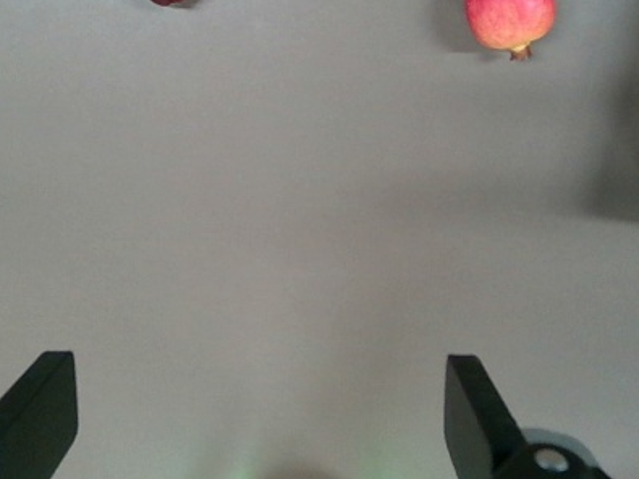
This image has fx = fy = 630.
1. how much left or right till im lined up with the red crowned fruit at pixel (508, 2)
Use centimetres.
My estimate is 18.4 centimetres to the right.
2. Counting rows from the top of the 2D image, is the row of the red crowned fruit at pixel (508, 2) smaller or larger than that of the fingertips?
The row number is smaller for the red crowned fruit at pixel (508, 2).
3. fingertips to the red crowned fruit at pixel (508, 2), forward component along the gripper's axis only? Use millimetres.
I'd say 373 millimetres.
